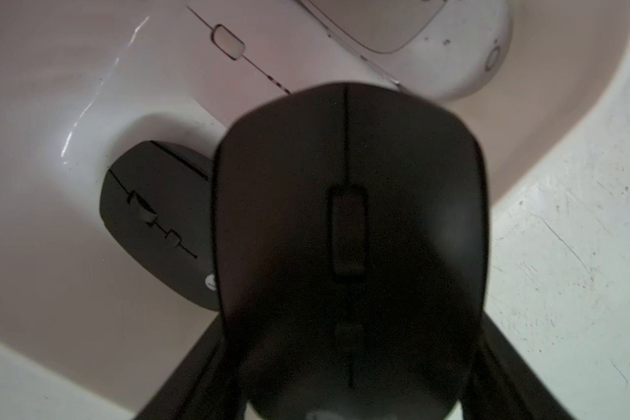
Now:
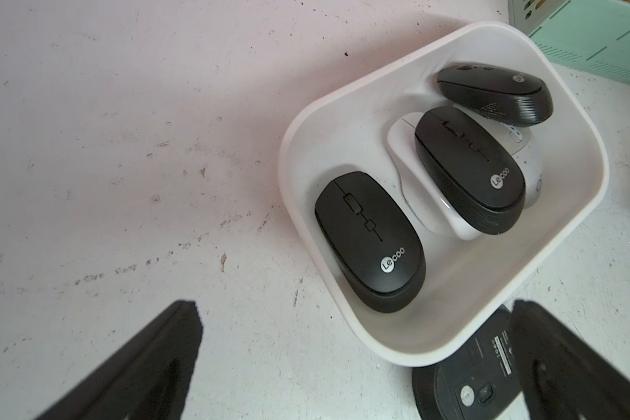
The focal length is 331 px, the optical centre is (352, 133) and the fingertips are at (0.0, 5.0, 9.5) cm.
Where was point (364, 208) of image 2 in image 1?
[157, 211]
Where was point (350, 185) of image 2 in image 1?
[131, 175]
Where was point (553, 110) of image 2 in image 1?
out of view
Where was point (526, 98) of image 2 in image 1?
out of view
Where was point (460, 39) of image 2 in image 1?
out of view
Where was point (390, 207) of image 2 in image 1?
[195, 195]
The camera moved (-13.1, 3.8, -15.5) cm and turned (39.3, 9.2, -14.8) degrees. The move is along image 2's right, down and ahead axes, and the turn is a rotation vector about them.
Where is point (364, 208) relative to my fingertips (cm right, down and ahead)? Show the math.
Same point in image 1: (157, 211)
Lens distortion: small
Without the rotation = (157, 211) rotated by (-39.3, -9.2, 14.8) degrees = (-129, 484)
Parallax in x = -129 − 364 = -493 px
Pixels from centre = -129 − 352 = -481 px
Depth = (focal length × move right − pixels from centre × move ahead) ÷ parallax = (331 × (-13.1) − (-481) × (-15.5)) ÷ (-493) = (-4336.1 − 7455.5) ÷ (-493) = -11791.6 ÷ (-493) = 23.9 cm
Right of the camera ≈ 0.9 cm
Down from the camera ≈ 5.1 cm
From the fingertips = (right, down, depth) − fingertips = (0.9, 5.1, 23.9) − (0.0, 5.0, 9.5) = (0.9, 0.1, 14.4) cm
Between the fingers? no
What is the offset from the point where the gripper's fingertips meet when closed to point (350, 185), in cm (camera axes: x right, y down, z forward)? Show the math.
Same point in image 1: (131, 175)
Lens distortion: small
Without the rotation = (131, 175) rotated by (-39.3, -9.2, 14.8) degrees = (-109, 394)
Parallax in x = -109 − 350 = -459 px
Pixels from centre = -109 − 352 = -461 px
Depth = (focal length × move right − pixels from centre × move ahead) ÷ parallax = (331 × (-13.1) − (-461) × (-15.5)) ÷ (-459) = (-4336.1 − 7145.5) ÷ (-459) = -11481.6 ÷ (-459) = 25.0 cm
Right of the camera ≈ -0.1 cm
Down from the camera ≈ 3.7 cm
From the fingertips = (right, down, depth) − fingertips = (-0.1, 3.7, 25.0) − (0.0, 5.0, 9.5) = (-0.1, -1.3, 15.5) cm
Between the fingers? no
